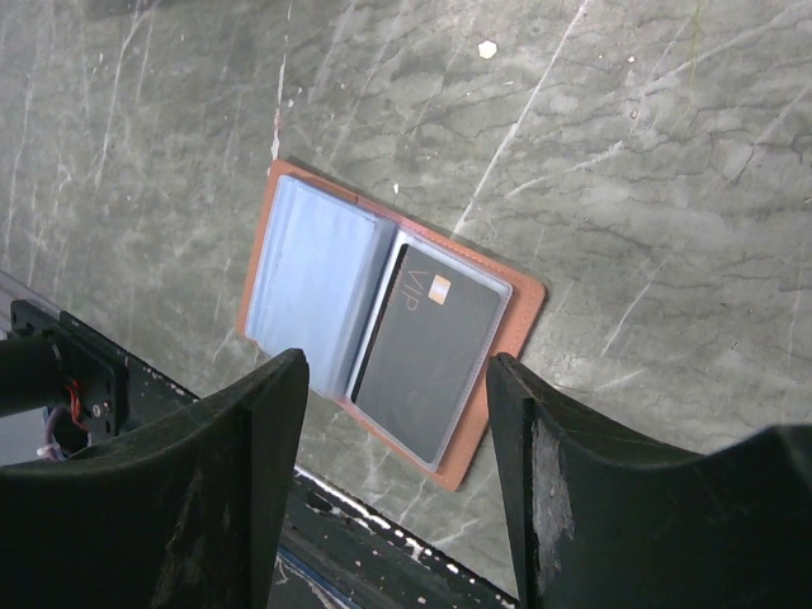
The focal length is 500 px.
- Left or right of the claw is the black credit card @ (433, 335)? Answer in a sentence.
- Relative to the gripper, the black credit card @ (433, 335) is on the right.
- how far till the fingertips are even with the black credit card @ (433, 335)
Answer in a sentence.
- Looking down the gripper's axis, the fingertips are behind the black credit card @ (433, 335) by 0.044 m.
